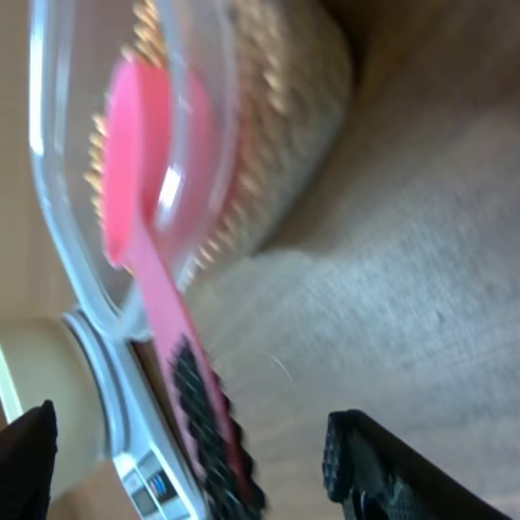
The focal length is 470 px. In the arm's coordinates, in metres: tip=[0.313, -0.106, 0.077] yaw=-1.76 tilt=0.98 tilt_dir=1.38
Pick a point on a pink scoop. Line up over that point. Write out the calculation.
Pink scoop: pixel (137, 247)
Where the gripper would land: (200, 429)
Error right in the picture ~ -0.056 m
Error up in the picture ~ 0.016 m
Picture right, in the arm's axes = (cos(yaw), sin(yaw)) = (cos(-1.76), sin(-1.76)) = (-0.188, -0.982)
Picture up, in the arm's axes = (-sin(yaw), cos(yaw)) = (0.982, -0.188)
Move = error right * picture right + error up * picture up = -0.056 * (-0.188, -0.982) + 0.016 * (0.982, -0.188) = (0.026, 0.052) m
Target = tip + move = (0.313, -0.106) + (0.026, 0.052) = (0.339, -0.054) m
Distance to move = sqrt(0.026**2 + 0.052**2) = 0.058 m
Already lined up (within 0.02 m)? 0.058 >= 0.02, so no
